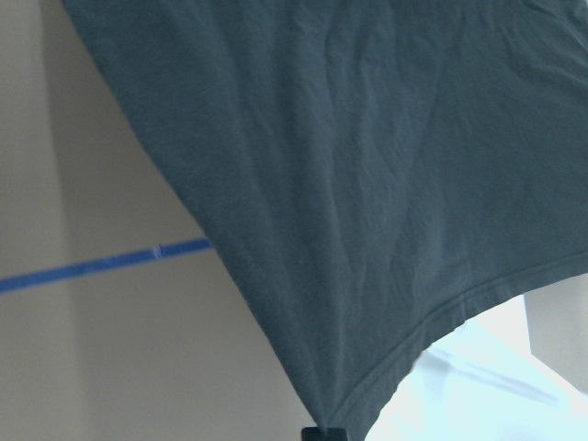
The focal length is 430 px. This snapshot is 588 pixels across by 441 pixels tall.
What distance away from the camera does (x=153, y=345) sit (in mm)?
281

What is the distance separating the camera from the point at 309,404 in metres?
0.188

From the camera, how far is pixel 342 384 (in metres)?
0.202
